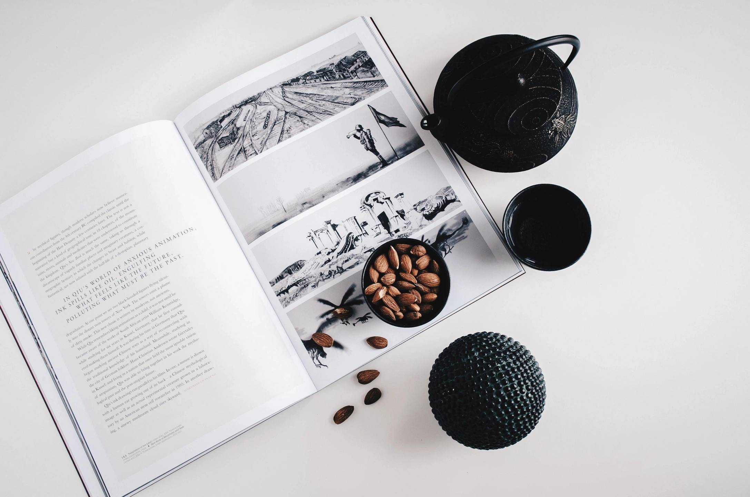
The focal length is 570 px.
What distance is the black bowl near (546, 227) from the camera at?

About 506 millimeters.

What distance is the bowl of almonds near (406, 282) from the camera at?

About 490 millimeters.

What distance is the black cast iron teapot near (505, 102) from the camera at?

About 448 millimeters.

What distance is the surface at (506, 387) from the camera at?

About 438 millimeters.

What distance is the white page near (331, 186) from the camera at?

About 528 millimeters.

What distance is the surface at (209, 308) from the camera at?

About 513 millimeters.

